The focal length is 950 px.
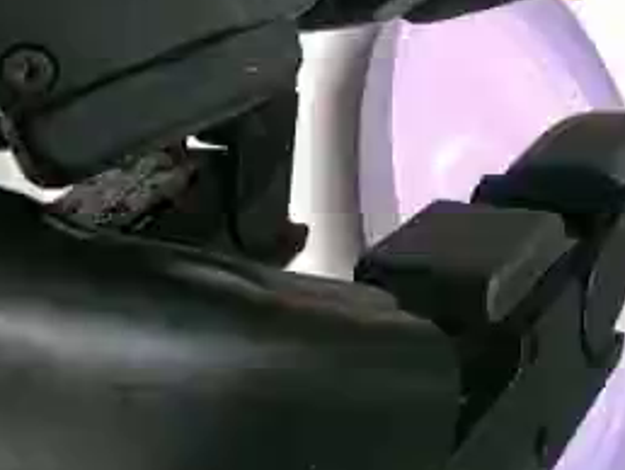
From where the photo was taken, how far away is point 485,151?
12.56 inches

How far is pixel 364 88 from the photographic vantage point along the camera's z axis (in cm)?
27.0

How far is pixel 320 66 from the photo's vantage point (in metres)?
0.274

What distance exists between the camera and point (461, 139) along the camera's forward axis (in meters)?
0.309

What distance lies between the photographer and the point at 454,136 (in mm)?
307

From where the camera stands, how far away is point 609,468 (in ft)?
1.048

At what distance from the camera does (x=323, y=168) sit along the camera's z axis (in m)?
0.261
